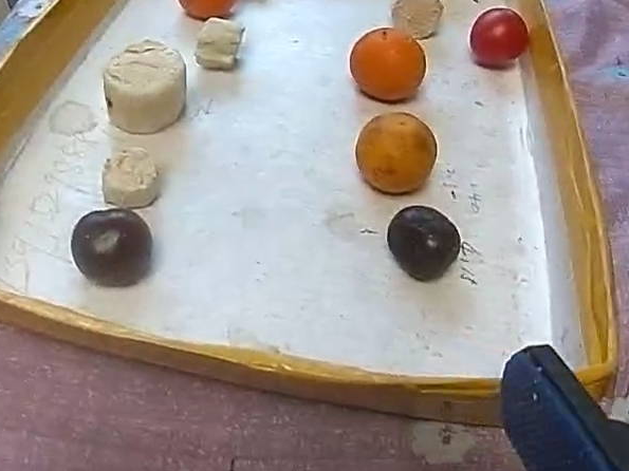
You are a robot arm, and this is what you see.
[request] Would pulling the dark purple round fruit located at (111, 245) to the right bring it closer to the centre of the photo?
[reply] yes
[request] To move the view from the red round fruit located at (497, 36) over to the dark purple round fruit located at (111, 245), should the frame pan right or left?
[reply] left
[request] If a waterline drawn on the image rose steadily from its bottom edge, which of the dark purple round fruit located at (111, 245) or the red round fruit located at (497, 36) would it reach first?
[reply] the dark purple round fruit
